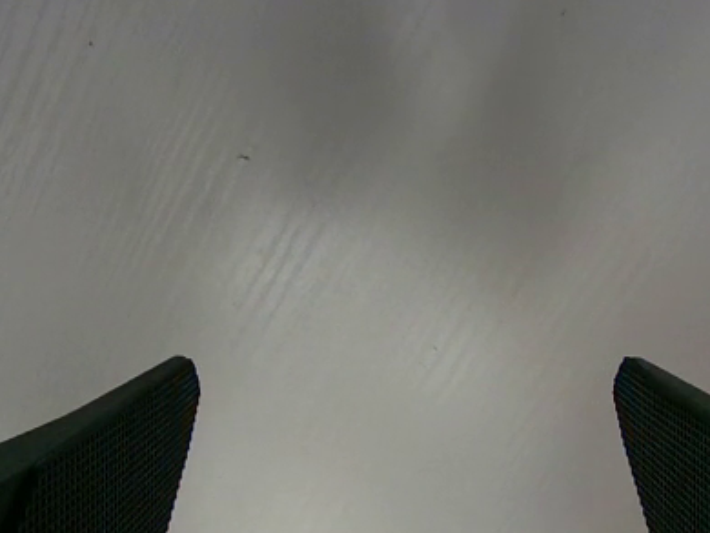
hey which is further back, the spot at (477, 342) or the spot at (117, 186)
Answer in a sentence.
The farther one is the spot at (477, 342).

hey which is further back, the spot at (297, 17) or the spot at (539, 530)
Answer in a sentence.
The farther one is the spot at (539, 530).

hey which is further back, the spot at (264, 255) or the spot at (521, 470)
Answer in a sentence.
The farther one is the spot at (521, 470).

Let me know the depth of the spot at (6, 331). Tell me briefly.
About 19.4 centimeters.

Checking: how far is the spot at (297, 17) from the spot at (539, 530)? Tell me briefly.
About 18.7 centimeters, straight-line.

